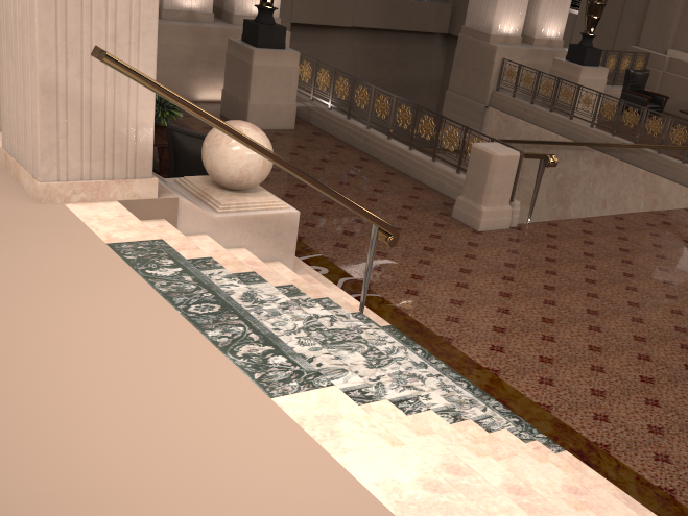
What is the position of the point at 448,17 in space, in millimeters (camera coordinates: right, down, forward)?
(2586, -5834, 23444)

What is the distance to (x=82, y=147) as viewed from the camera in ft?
18.8

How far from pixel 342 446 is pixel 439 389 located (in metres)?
1.75

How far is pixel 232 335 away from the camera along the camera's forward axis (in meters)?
4.40

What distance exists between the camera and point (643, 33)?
1889 cm

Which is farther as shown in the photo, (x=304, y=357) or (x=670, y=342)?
(x=670, y=342)

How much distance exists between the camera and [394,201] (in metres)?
10.1

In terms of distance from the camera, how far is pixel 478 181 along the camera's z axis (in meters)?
9.55

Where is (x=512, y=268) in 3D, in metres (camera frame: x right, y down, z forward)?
(1.59, 0.10, 8.68)

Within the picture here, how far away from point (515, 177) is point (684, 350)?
9.95 ft

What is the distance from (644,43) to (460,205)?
1096cm

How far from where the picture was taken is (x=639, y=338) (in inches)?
297

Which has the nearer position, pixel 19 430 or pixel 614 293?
pixel 19 430

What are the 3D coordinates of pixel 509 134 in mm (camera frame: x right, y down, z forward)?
(2761, -2021, 15534)

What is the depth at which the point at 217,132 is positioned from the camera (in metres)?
6.61

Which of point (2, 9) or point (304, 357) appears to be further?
point (2, 9)

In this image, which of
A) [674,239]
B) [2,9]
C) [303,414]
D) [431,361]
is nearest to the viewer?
[303,414]

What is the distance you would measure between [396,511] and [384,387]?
1.45m

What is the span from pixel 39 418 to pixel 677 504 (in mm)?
3705

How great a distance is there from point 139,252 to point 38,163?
3.06ft

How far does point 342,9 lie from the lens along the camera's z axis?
21.6 metres

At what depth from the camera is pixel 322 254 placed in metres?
8.29

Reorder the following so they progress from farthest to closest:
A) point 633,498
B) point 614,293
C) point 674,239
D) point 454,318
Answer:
point 674,239
point 614,293
point 454,318
point 633,498
